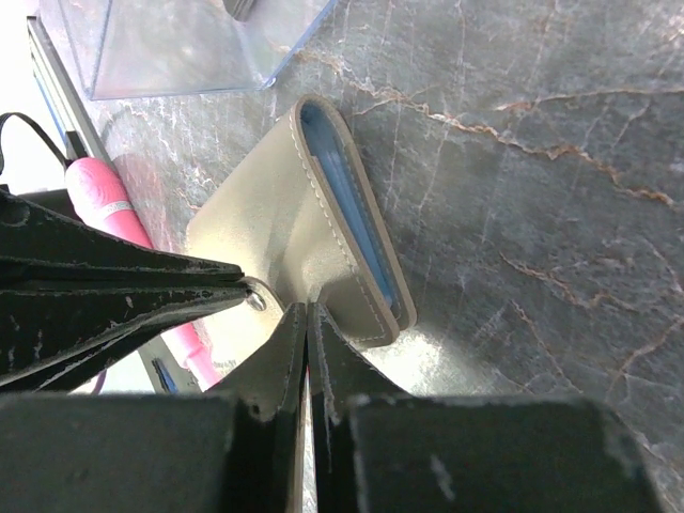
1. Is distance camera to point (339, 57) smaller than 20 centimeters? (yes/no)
Yes.
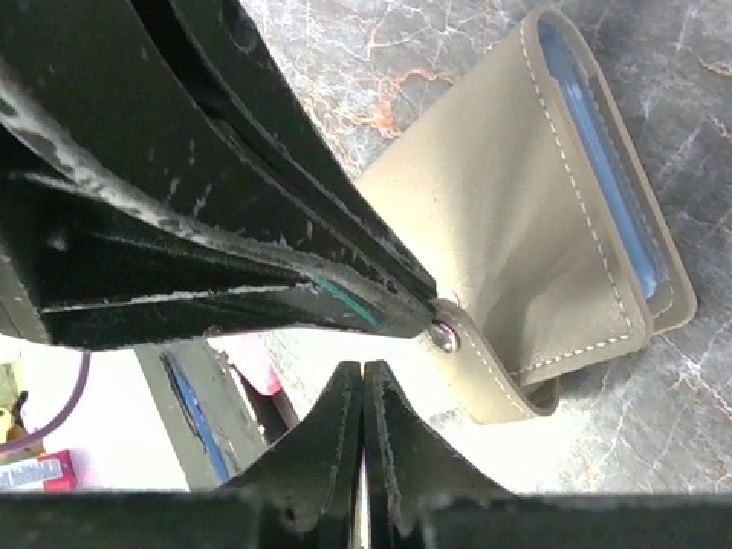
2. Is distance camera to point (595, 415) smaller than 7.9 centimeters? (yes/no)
No.
